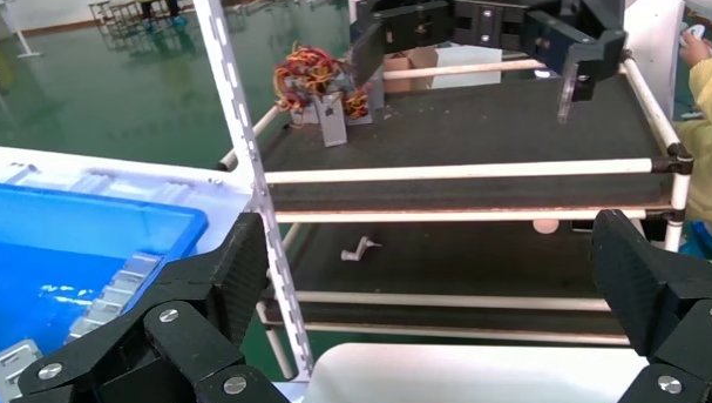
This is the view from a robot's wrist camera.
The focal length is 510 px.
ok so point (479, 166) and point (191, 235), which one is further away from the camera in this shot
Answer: It's point (479, 166).
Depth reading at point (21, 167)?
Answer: The camera is 0.754 m from point (21, 167).
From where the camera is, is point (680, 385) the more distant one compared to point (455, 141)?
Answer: nope
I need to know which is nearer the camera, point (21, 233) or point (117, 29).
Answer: It's point (21, 233).
